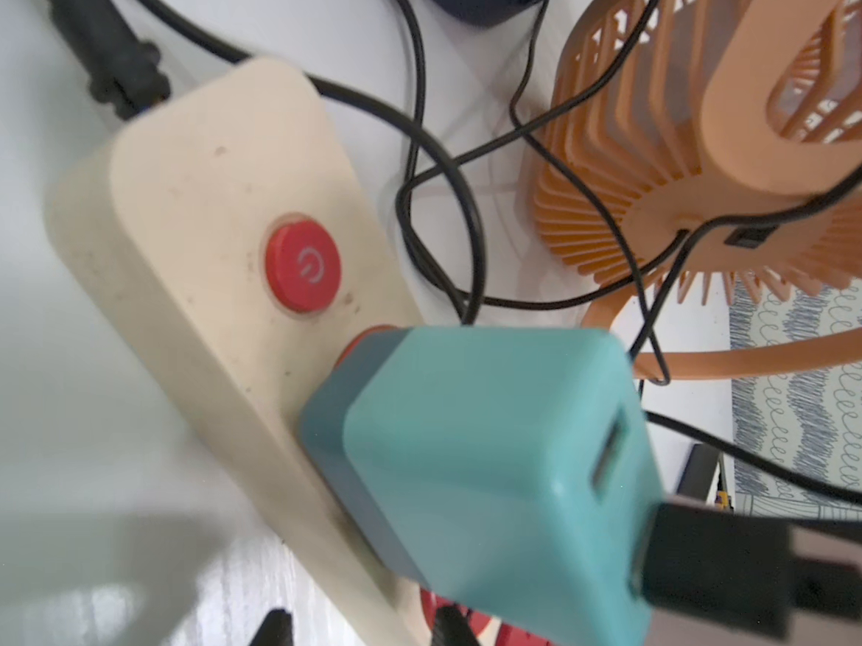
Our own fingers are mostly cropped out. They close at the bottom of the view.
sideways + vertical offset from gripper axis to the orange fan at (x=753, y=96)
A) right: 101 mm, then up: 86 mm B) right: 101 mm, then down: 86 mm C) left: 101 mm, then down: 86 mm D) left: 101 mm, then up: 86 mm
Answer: A
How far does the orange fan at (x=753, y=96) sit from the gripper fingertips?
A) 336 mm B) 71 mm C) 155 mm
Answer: C
